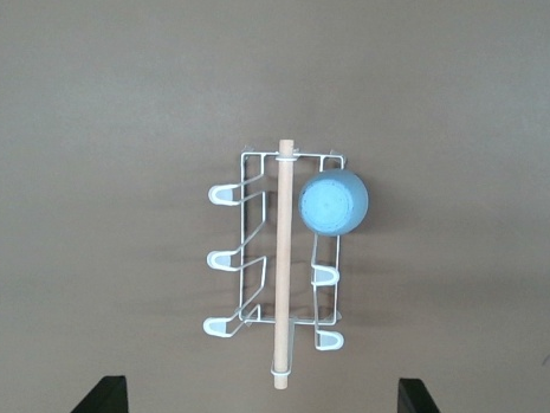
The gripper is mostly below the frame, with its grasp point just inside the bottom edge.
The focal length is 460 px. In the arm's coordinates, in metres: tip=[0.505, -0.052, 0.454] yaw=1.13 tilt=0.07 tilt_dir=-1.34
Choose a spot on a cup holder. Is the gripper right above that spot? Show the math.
Cup holder: at (284, 263)
Where the gripper would land: (301, 234)
Gap right in the image ≈ -0.012 m
Gap up in the image ≈ -0.005 m
Image right, in the arm's axes = (cos(yaw), sin(yaw)) = (cos(1.13), sin(1.13)) = (0.427, 0.904)
Image up, in the arm's axes = (-sin(yaw), cos(yaw)) = (-0.904, 0.427)
Move = gap right * image right + gap up * image up = -0.012 * (0.427, 0.904) + (-0.005) * (-0.904, 0.427) = (-0.001, -0.013) m
New position = tip + move = (0.505, -0.052) + (-0.001, -0.013) = (0.504, -0.065) m
Distance to move = sqrt((-0.001)^2 + (-0.013)^2) = 0.013 m
Lined up (within 0.02 m)? 0.013 < 0.02, so yes
